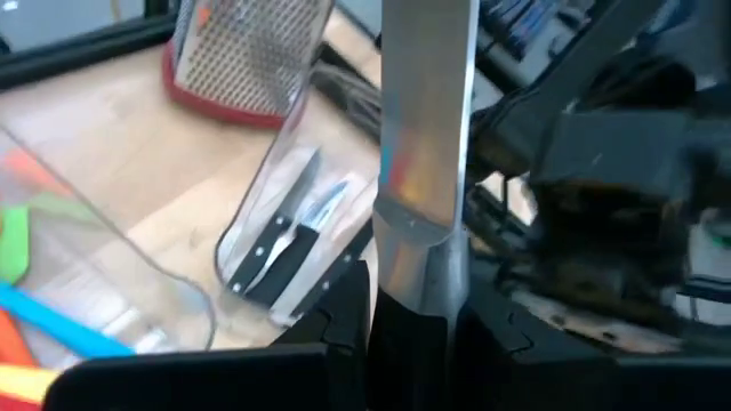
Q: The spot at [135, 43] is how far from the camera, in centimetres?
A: 38.7 cm.
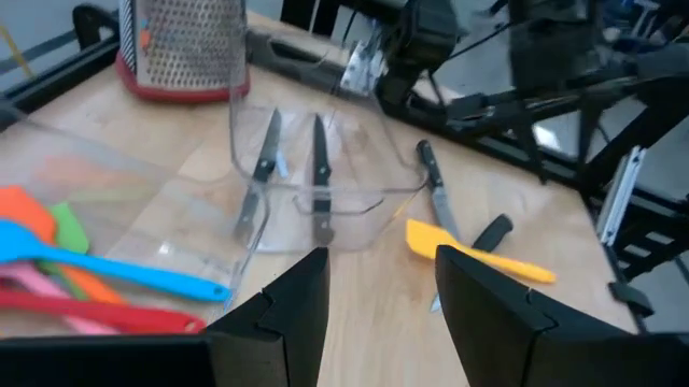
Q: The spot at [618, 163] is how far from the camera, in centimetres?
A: 53.3 cm.
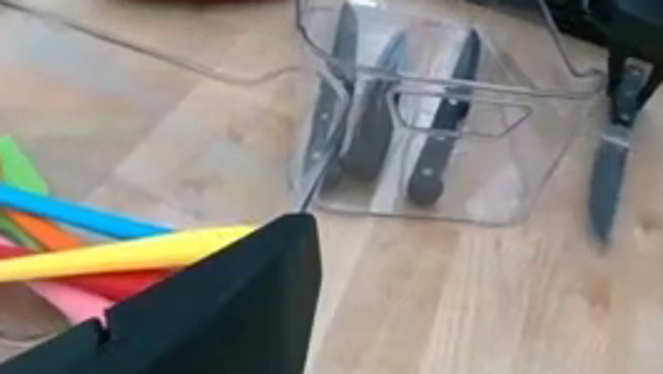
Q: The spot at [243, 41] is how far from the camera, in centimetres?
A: 58.0 cm.
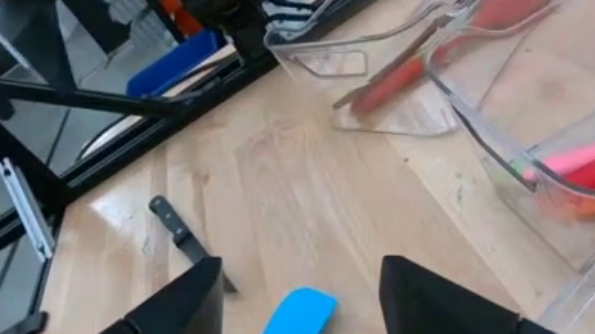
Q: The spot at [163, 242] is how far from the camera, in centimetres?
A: 49.5 cm.
